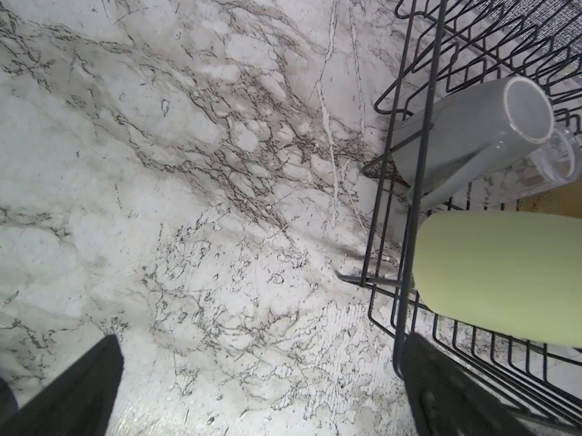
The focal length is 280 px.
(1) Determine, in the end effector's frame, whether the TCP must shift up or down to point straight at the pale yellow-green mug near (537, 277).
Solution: down
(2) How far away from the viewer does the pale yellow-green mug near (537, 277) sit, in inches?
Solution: about 6.4 in
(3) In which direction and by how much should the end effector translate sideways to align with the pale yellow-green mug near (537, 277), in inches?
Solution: 6.4 in right
